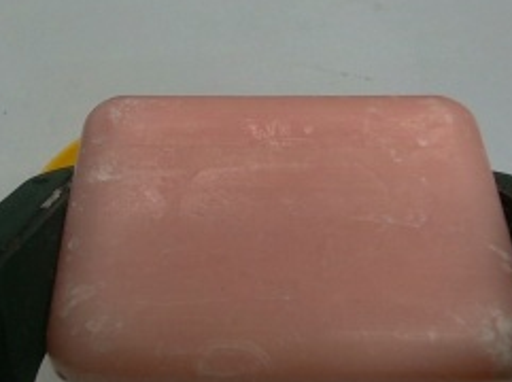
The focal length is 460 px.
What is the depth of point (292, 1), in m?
0.299
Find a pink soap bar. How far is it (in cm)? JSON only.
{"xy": [287, 253], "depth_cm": 7.2}
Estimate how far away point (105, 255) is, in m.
0.073
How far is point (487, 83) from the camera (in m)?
0.269
